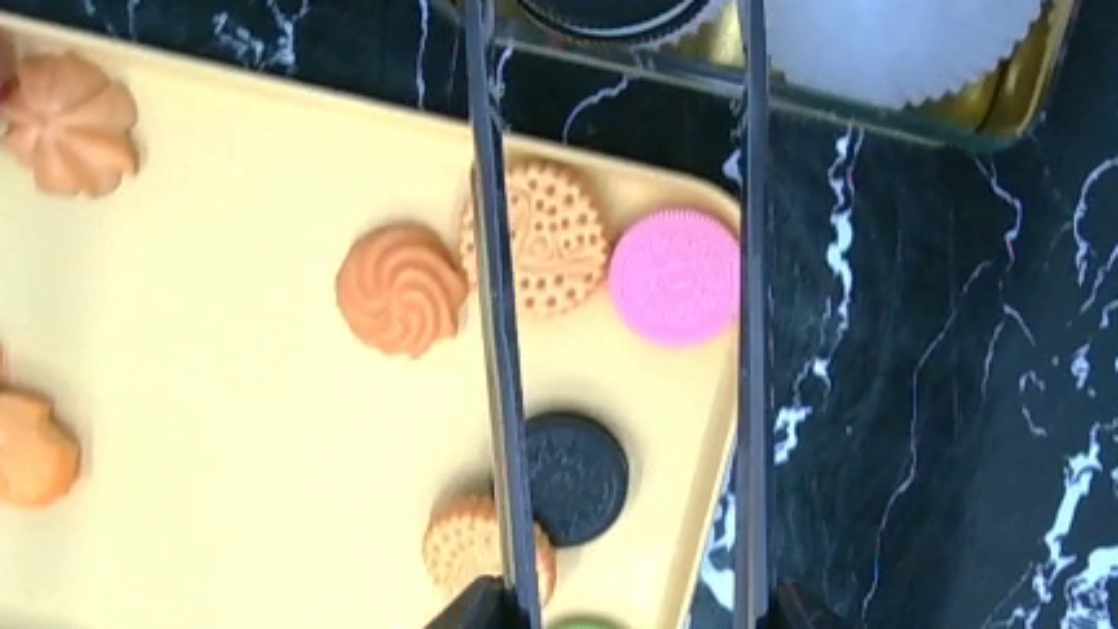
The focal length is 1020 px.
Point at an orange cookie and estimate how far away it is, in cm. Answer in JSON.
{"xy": [555, 223], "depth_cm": 31.4}
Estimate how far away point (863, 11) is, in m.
0.289
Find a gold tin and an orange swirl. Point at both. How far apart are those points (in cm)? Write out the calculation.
Gold tin: pixel (987, 115), depth ~ 30.0 cm
Orange swirl: pixel (399, 288), depth ~ 31.8 cm
Offset across the image ~ 18.5 cm
Depth offset = 31.8 - 30.0 = 1.8 cm
Total distance = sqrt(offset across the image**2 + depth offset**2) = sqrt(18.5**2 + 1.8**2) = 18.6 cm
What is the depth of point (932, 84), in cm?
28.8
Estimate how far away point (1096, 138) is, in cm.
32.0
